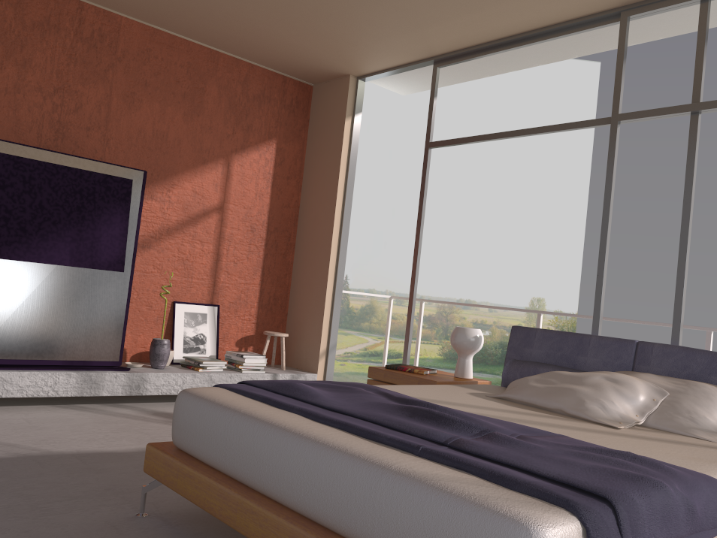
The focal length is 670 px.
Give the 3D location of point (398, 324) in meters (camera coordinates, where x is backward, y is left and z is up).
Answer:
(-23.30, -1.40, -1.93)

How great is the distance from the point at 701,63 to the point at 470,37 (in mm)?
1762

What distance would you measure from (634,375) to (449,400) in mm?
1014

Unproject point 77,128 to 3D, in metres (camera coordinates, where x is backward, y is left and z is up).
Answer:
(-5.30, 2.25, 1.12)

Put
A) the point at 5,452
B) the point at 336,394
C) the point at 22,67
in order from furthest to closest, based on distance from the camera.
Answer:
the point at 22,67 > the point at 5,452 > the point at 336,394

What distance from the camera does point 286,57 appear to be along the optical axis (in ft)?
20.1

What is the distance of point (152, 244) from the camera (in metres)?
5.76

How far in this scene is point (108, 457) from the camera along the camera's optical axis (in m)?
3.67

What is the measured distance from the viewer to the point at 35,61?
200 inches

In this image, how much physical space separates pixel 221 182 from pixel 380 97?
60.1 feet

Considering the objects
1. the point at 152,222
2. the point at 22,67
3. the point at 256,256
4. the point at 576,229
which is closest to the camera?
the point at 22,67

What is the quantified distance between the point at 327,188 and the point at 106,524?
4266mm

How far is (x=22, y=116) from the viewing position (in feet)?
16.5

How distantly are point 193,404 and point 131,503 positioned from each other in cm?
67

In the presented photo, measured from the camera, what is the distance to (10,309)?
4.60 metres

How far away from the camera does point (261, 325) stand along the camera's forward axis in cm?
654

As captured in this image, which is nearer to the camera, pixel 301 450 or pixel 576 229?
pixel 301 450

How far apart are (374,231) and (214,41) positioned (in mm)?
17584

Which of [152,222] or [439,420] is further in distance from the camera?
[152,222]

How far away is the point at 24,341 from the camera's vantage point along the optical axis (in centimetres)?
465

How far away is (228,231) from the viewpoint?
6.25 m

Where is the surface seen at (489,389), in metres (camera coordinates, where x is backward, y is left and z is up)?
(-3.97, -0.78, -0.72)

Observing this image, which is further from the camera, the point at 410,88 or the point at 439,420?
the point at 410,88
